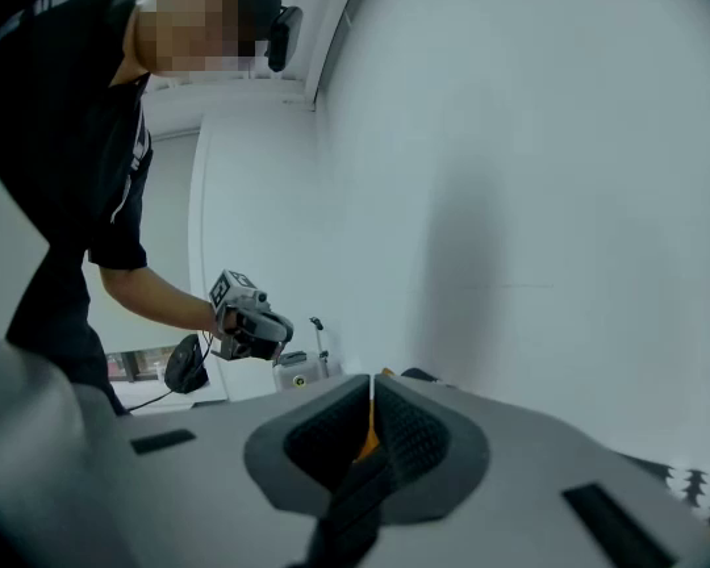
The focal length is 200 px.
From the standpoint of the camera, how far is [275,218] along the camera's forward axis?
141.7 centimetres

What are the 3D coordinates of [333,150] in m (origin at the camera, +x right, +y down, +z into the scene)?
(-0.167, -0.954, 1.257)

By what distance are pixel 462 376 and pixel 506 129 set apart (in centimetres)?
60.7

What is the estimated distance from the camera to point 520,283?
315 millimetres

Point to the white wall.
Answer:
(548,141)

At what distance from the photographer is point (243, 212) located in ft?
4.412

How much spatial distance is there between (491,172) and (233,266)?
1.531 m

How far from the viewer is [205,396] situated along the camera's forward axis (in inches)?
45.16

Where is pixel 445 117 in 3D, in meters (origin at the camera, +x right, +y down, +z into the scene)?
(0.239, -0.455, 0.409)

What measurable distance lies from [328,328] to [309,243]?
0.653 meters

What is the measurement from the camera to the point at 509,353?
34.2 cm

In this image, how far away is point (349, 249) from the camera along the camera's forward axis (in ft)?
3.672

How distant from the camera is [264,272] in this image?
4.552 ft

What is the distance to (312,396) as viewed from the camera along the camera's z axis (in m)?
0.080

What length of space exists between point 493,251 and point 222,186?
1748mm

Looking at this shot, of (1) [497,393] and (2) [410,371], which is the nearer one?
(1) [497,393]

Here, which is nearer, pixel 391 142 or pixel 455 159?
pixel 455 159

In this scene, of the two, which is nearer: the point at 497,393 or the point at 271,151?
the point at 497,393

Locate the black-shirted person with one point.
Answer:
(76,180)
